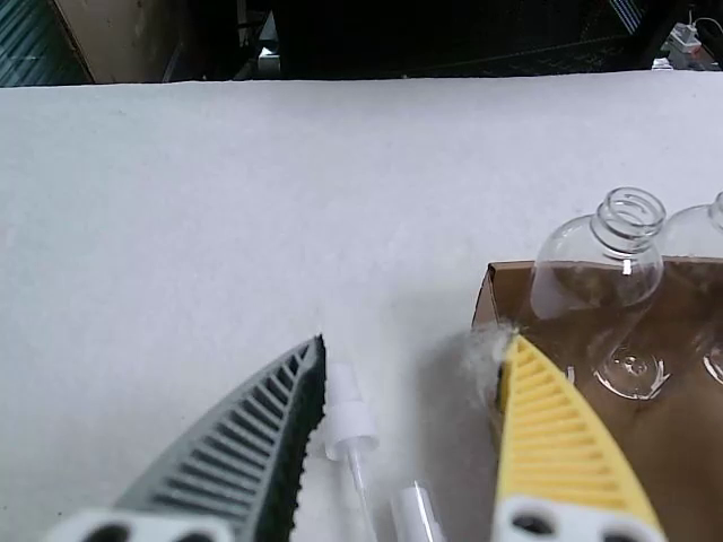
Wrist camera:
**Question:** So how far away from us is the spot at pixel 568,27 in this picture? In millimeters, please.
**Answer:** 539

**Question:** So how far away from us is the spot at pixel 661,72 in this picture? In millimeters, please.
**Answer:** 375

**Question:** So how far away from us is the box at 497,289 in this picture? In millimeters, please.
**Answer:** 213

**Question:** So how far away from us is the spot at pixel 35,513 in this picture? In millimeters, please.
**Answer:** 202

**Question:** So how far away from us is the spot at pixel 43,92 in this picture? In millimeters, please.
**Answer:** 342

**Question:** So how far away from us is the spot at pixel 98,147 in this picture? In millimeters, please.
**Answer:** 316

